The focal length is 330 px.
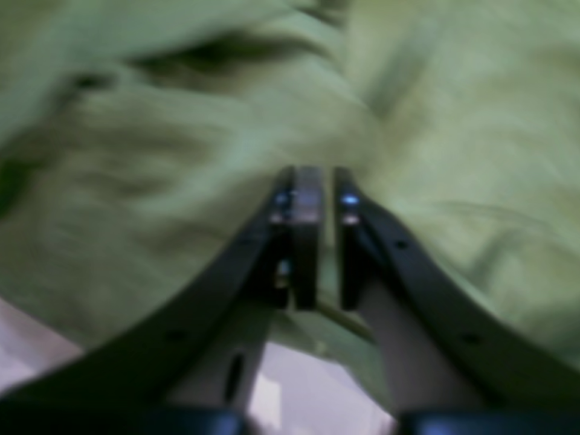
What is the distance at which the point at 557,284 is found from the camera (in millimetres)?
152

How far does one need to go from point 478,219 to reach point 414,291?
0.382ft

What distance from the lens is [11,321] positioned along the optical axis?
0.23 meters

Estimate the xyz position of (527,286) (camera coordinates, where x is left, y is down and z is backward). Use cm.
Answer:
(-11.8, 3.4, -15.3)

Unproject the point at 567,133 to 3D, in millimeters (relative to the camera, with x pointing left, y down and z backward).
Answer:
(-142, -43, -155)

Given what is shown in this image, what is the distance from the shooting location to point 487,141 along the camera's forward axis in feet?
0.52

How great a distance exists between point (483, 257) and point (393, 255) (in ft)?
0.36

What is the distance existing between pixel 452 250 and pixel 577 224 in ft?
0.21

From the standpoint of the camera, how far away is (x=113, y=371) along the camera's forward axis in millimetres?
52

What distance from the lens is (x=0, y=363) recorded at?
0.761 ft

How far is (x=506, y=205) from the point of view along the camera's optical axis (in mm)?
155

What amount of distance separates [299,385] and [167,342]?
0.526 ft

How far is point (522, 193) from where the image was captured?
0.507ft

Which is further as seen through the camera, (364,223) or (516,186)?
(516,186)

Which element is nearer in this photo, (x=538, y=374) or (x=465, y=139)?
(x=538, y=374)

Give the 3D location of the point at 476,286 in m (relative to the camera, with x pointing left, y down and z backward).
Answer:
(-0.093, 0.034, -0.156)

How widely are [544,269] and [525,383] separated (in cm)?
14.3

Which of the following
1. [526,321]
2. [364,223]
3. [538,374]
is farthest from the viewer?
[526,321]

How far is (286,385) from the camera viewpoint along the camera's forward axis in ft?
0.65

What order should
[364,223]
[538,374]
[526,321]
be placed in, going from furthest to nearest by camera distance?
[526,321] → [364,223] → [538,374]

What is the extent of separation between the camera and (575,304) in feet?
0.49
